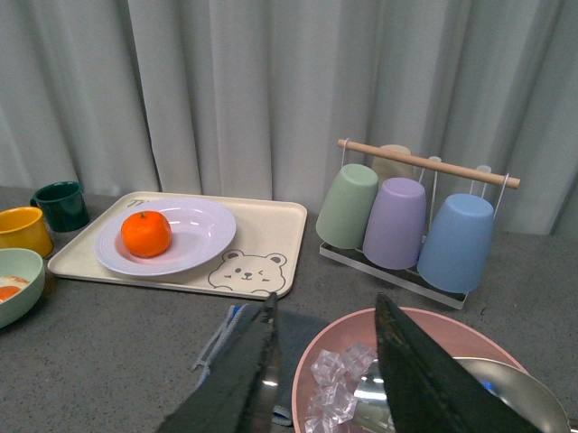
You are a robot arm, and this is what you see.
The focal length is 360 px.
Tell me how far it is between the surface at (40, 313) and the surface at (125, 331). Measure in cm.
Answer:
13.1
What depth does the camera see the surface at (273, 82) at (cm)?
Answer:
61.6
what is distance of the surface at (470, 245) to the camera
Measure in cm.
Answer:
41.1
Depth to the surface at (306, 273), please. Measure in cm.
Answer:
55.6
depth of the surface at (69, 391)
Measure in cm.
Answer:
38.1
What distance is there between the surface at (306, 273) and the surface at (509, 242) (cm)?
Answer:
38.1
